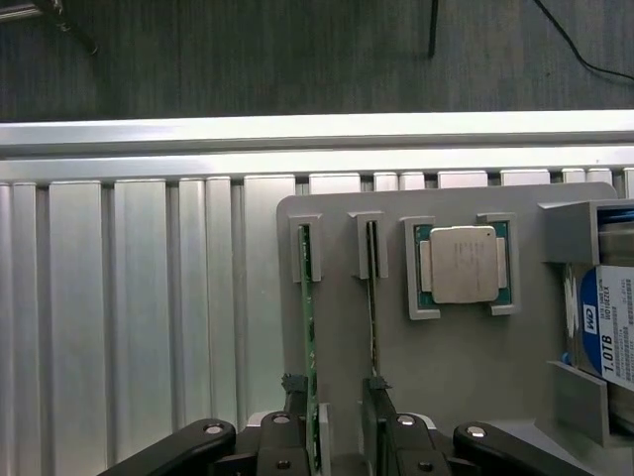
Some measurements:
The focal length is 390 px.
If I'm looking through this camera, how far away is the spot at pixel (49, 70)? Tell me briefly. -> Depth: 105.9 centimeters.
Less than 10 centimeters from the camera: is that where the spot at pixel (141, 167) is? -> no
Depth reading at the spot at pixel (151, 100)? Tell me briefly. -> Depth: 106.2 centimeters.
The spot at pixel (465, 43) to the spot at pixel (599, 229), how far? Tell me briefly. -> Just about 109.6 centimeters.
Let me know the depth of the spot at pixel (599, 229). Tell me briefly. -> Estimated at 19.9 centimeters.
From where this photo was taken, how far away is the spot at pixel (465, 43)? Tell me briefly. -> About 109.9 centimeters.
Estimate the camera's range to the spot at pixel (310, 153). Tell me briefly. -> 24.0 centimeters or so.
